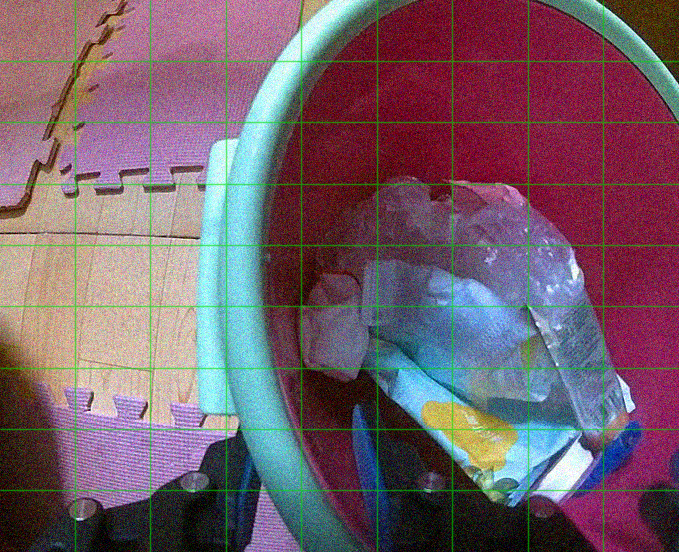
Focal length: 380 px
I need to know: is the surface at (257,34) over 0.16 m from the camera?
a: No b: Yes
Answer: b
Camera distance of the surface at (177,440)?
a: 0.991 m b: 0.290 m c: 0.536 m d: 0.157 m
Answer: b
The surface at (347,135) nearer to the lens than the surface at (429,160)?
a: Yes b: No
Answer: a
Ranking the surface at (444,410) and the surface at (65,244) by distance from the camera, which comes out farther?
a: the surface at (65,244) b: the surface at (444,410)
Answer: a
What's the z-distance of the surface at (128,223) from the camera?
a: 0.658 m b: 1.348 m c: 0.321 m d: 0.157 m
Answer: c
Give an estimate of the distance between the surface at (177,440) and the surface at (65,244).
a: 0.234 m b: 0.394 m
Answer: a
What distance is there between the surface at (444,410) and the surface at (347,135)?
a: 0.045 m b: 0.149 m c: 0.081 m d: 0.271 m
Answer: b
